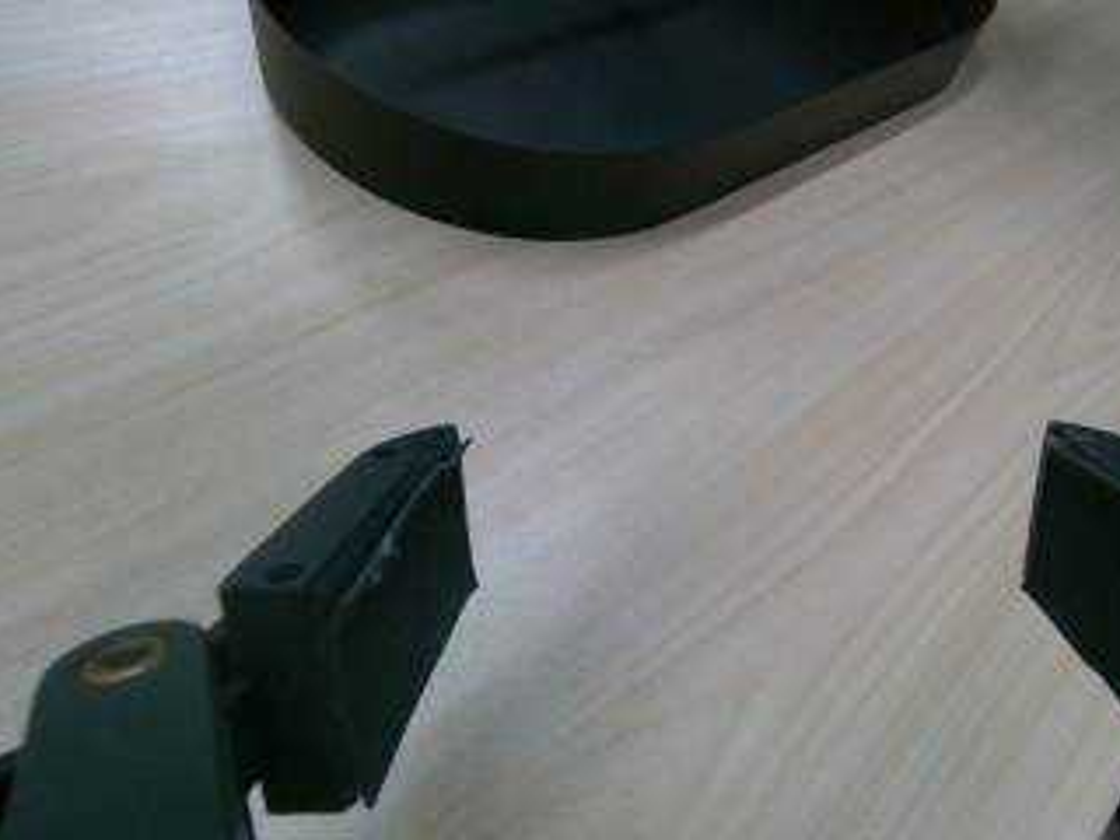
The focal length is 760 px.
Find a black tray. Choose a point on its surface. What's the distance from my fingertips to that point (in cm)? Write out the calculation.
Where the fingertips would meet: at (740, 470), depth: about 11.4 cm
Black tray: at (537, 117), depth: about 23.1 cm
Ahead = object depth - fingertip depth = 23.1 - 11.4 = 11.7 cm
Right of the fingertips: about -5.2 cm
Down from the fingertips: about -10.0 cm
Total distance = sqrt(ahead^2 + right^2 + down^2) = sqrt(11.7^2 + (-5.2)^2 + (-10.0)^2) = 16.2 cm
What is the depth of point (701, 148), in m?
0.20
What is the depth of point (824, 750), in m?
0.15
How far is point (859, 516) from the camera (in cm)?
18.3
